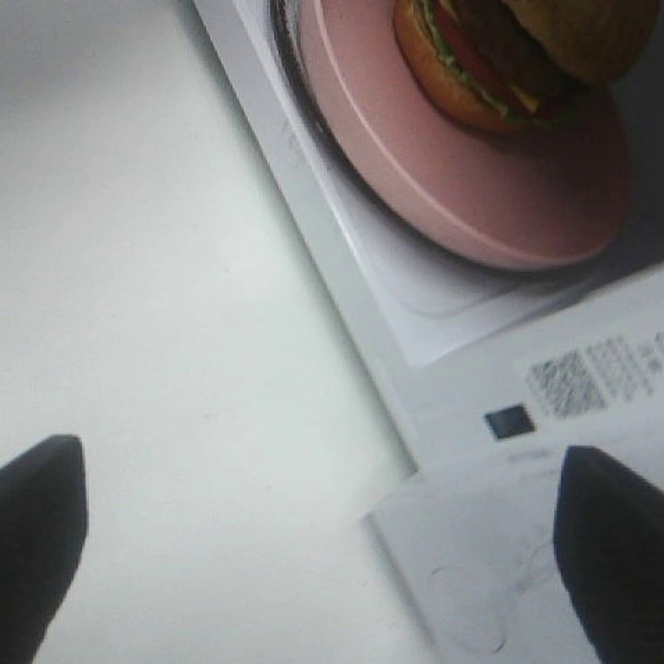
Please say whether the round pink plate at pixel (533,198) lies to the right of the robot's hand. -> yes
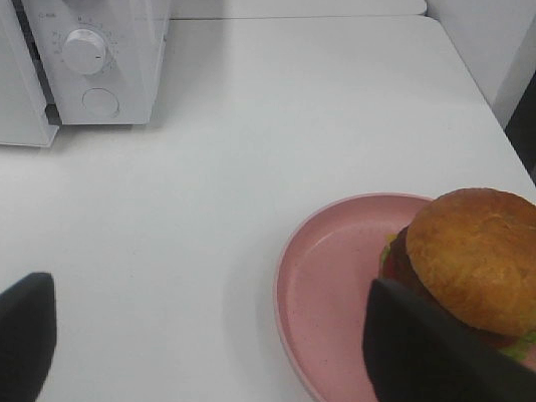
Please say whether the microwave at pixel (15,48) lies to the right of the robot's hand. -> no
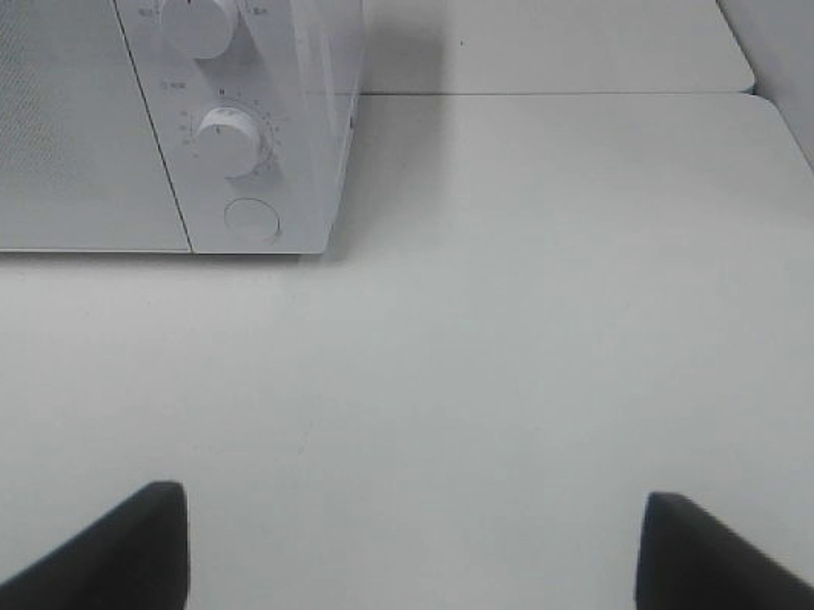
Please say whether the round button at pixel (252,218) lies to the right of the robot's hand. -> no
